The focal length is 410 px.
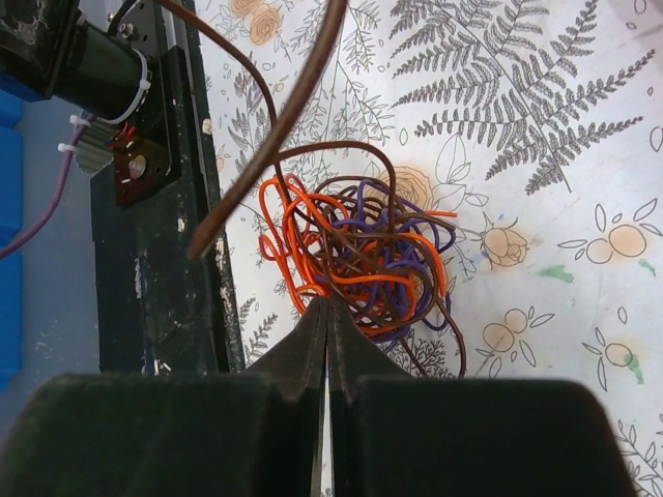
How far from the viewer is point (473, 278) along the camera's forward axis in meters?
0.18

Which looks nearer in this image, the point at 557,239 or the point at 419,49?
the point at 557,239

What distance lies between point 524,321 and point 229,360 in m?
0.17

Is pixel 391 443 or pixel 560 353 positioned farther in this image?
pixel 560 353

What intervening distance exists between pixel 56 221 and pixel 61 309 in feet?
0.30

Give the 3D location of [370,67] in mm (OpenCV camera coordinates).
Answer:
(22, -105, 231)

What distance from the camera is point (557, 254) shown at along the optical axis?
0.17m

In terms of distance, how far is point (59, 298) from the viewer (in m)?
0.36

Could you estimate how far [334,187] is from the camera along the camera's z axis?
0.23m

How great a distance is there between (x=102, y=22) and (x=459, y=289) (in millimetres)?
466

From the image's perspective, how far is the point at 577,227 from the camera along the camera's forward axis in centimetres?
16.3

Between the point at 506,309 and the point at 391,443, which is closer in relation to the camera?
the point at 391,443

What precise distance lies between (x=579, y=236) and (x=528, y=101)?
0.07 m

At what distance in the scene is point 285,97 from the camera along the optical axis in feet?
0.85

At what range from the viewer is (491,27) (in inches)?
7.78

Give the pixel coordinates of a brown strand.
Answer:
(280, 124)

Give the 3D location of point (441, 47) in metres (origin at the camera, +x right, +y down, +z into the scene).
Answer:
(0.057, -0.107, 0.210)

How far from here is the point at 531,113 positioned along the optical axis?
0.591ft
